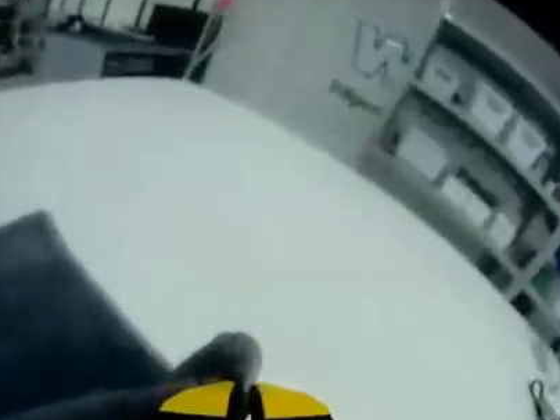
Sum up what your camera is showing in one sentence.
My gripper is at a piece of dark blue-grey cloth on a big white surface, in a room with shelves of white bins.
The spot at 180,344 vs the spot at 90,45, which is nearer the lens?
The spot at 180,344, it seems.
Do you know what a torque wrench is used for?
It is used to tighten a bolt or nut to a specific torque.
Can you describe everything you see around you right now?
A large white surface fills most of my view, with a piece of dark blue-grey fabric at the lower left, where my yellow and black gripper is at the bottom edge. Behind the surface is a pale wall with lettering on it, and shelves holding white bins stand on the right. At the upper left, another work area with dark equipment is blurry in the background.
